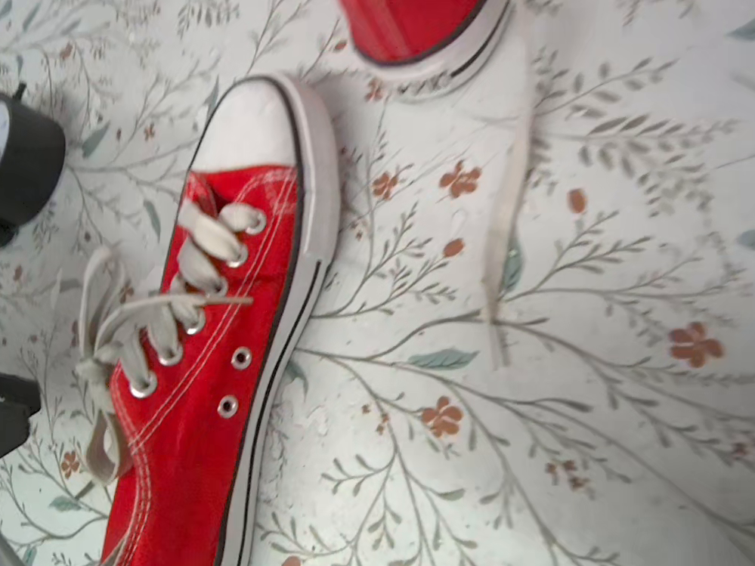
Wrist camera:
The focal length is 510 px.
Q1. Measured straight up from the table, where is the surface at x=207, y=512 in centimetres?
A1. 3.8

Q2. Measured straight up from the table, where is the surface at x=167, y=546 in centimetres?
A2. 5.1

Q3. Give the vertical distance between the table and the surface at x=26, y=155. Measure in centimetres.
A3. 2.8

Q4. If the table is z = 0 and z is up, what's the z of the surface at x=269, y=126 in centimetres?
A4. 4.1

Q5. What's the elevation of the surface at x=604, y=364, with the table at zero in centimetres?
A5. 0.0

